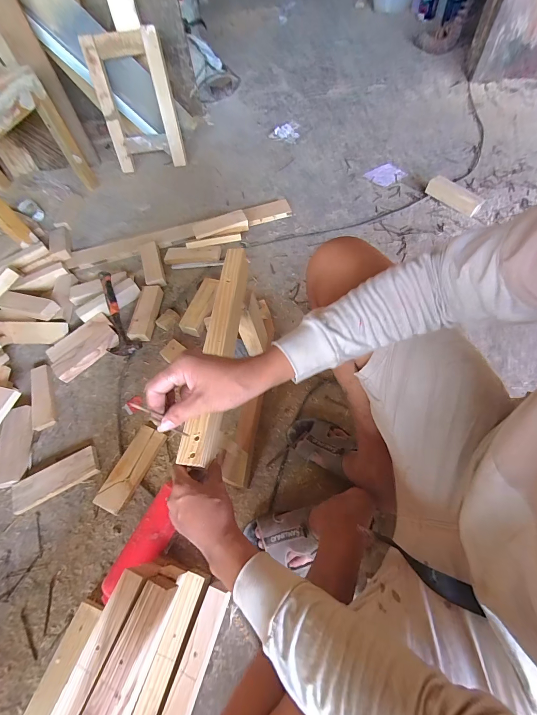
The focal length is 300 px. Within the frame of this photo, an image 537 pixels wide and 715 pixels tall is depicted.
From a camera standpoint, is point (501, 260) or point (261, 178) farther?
point (261, 178)

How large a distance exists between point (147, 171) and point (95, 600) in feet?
5.422

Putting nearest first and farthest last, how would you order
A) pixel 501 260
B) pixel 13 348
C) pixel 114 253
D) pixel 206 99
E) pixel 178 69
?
pixel 501 260 < pixel 13 348 < pixel 114 253 < pixel 178 69 < pixel 206 99

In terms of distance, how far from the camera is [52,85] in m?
1.285

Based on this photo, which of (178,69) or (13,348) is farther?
(178,69)

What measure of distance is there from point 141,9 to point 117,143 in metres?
0.650

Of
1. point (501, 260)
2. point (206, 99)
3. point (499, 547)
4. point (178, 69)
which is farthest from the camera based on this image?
point (206, 99)

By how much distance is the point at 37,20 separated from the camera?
1.186 m

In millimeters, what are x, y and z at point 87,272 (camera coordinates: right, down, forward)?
(-663, -311, 1091)

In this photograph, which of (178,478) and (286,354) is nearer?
(286,354)

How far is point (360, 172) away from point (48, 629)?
5.630 feet

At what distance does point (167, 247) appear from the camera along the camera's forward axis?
3.655 ft

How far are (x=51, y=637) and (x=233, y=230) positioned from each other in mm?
1149

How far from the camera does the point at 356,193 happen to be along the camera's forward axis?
1.202 meters

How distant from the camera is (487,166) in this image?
1.215 metres

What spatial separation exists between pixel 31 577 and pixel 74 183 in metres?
1.531

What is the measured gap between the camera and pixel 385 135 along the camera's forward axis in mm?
1397

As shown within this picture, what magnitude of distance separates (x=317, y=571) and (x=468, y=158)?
5.242 feet

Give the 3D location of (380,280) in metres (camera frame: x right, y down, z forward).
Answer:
(0.133, -0.092, 0.354)

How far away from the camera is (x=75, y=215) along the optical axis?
1.366m

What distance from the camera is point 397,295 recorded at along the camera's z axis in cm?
33.7

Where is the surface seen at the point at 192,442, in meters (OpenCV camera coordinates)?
(-0.110, 0.123, 0.431)

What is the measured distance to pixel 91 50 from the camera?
1.196 meters
